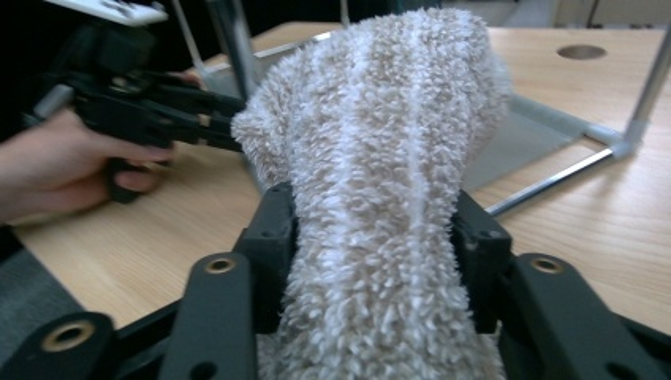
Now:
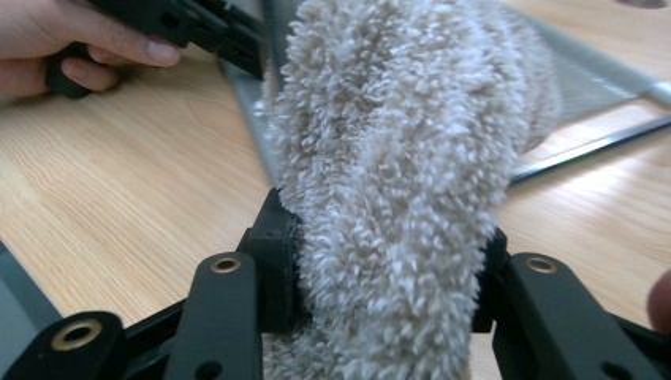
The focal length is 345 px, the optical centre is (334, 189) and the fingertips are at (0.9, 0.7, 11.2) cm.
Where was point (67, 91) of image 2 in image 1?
[120, 196]
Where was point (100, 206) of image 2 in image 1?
[159, 283]
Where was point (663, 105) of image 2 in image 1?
[599, 142]
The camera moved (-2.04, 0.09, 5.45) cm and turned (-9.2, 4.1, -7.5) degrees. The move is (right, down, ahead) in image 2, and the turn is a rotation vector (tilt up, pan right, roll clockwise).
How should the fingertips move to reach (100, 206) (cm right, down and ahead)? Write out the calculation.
Same point in image 1: (159, 283)
Lens distortion: small
Corrected for the turn = (159, 283) rotated by (9.2, -4.1, 7.5) degrees = (124, 203)
Shift in x = 124 - 100 = 24 px
Pixels from centre = 124 - 334 = -210 px
Depth = (focal length * move right - pixels from centre * move ahead) / shift = (345 * (-2.04) - (-210) * 5.45) / 24 = (-703.8 - (-1144.5)) / 24 = 440.7 / 24 = 18.4 cm
Right of the camera ≈ -12.6 cm
Down from the camera ≈ 0.9 cm
From the fingertips = (right, down, depth) - fingertips = (-12.6, 0.9, 18.4) - (0.9, 0.7, 11.2) = (-13.5, 0.2, 7.2) cm
Between the fingers? no
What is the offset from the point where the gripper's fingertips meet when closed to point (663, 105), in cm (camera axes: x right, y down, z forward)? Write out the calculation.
Same point in image 1: (599, 142)
Lens distortion: small
Corrected for the turn = (599, 142) rotated by (9.2, -4.1, 7.5) degrees = (575, 121)
Shift in x = 575 - 663 = -88 px
Pixels from centre = 575 - 334 = 241 px
Depth = (focal length * move right - pixels from centre * move ahead) / shift = (345 * (-2.04) - 241 * 5.45) / (-88) = (-703.8 - 1313.45) / (-88) = -2017.25 / (-88) = 22.9 cm
Right of the camera ≈ 22.0 cm
Down from the camera ≈ -5.6 cm
From the fingertips = (right, down, depth) - fingertips = (22.0, -5.6, 22.9) - (0.9, 0.7, 11.2) = (21.1, -6.3, 11.7) cm
Between the fingers? no
